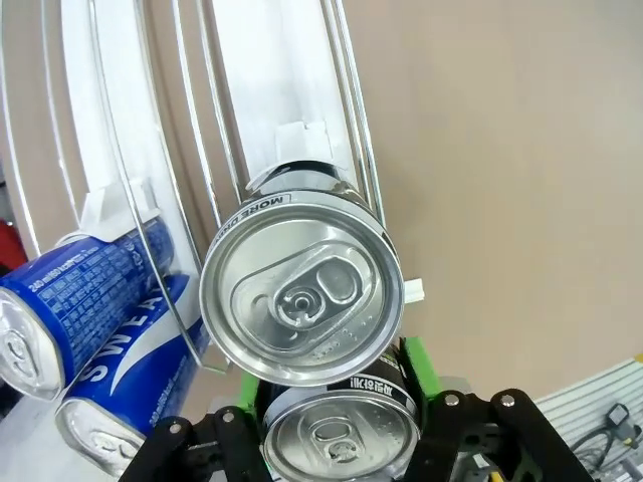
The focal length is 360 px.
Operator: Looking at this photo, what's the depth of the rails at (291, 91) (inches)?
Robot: 8.2in
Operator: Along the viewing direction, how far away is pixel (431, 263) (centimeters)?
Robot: 25.0cm
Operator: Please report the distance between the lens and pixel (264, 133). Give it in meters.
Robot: 0.216m
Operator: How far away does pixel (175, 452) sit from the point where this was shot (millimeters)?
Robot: 84mm
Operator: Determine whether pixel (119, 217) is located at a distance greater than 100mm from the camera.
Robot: Yes
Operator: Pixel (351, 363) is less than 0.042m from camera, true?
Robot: No
